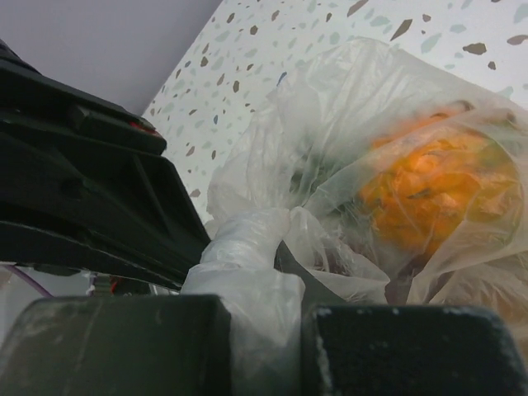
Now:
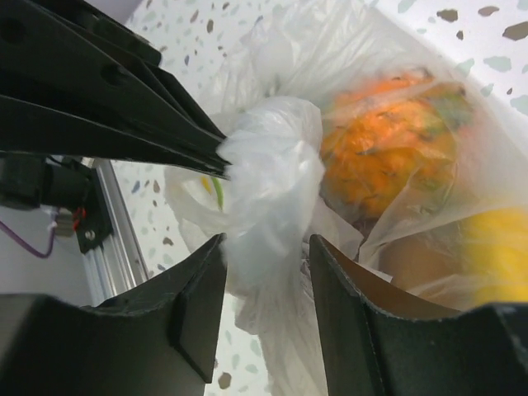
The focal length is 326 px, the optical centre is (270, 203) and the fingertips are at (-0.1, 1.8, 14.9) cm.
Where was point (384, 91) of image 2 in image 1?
[424, 128]
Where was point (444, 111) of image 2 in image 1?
[495, 135]
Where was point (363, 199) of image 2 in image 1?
[417, 243]
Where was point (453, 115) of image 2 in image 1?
[505, 137]
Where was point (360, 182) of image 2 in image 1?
[414, 226]
